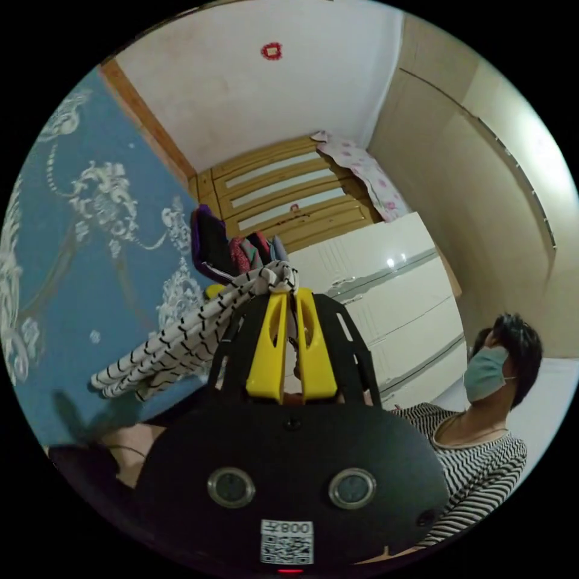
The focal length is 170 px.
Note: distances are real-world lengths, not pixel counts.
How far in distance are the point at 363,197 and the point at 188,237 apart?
2.411 m

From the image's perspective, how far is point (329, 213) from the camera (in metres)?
2.201

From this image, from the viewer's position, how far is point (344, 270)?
199.8 centimetres

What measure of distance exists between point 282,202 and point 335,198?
30.98 inches

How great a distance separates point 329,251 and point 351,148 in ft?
6.876

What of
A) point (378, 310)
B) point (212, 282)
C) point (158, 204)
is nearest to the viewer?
point (158, 204)

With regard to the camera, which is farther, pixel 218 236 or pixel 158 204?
pixel 218 236

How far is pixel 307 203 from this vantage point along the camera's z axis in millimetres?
2256

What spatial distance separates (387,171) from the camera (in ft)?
7.095

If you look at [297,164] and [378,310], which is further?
[297,164]

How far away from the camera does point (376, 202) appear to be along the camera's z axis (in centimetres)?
202.3

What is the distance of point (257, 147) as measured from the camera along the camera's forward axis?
2374 mm

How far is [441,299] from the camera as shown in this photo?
1.791m

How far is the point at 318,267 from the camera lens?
2038 mm

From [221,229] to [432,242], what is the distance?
2678 mm

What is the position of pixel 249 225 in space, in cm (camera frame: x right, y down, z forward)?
(-59.9, -100.7, 229.2)

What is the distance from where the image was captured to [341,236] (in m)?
2.072

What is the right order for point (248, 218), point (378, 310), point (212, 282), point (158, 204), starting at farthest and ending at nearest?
point (248, 218) → point (378, 310) → point (212, 282) → point (158, 204)

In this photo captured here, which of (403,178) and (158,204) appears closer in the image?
(158,204)

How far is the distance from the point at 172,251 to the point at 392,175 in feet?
10.558

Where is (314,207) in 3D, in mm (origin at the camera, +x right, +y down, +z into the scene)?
(335, -1247, 2235)

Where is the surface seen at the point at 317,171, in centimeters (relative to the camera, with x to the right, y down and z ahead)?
(42.6, -198.6, 230.1)

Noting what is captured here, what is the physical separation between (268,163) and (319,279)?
2.183 meters
